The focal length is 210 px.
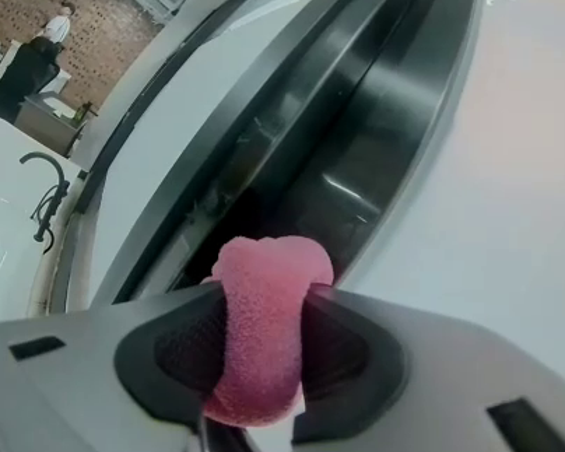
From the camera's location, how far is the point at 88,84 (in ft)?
6.250

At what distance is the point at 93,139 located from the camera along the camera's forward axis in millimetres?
1644

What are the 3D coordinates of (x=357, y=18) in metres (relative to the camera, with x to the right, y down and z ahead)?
(0.072, -0.175, 0.125)

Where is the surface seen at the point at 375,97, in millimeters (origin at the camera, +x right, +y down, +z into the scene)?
(75, -95, 138)

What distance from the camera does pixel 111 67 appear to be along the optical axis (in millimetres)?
1958

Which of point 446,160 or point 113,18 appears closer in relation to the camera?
point 446,160

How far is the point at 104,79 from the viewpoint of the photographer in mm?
1992

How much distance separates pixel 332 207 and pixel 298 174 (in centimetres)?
3.9

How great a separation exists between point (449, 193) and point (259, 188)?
0.120m

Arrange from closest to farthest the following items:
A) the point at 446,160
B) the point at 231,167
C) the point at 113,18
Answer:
the point at 446,160 → the point at 231,167 → the point at 113,18

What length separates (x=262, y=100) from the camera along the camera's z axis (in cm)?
15.0

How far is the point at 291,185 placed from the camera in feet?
0.517

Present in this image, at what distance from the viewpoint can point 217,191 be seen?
0.498 ft

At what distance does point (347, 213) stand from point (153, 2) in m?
3.901

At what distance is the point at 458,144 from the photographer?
0.354ft

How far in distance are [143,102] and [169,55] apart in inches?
39.85

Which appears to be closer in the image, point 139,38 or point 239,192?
point 239,192
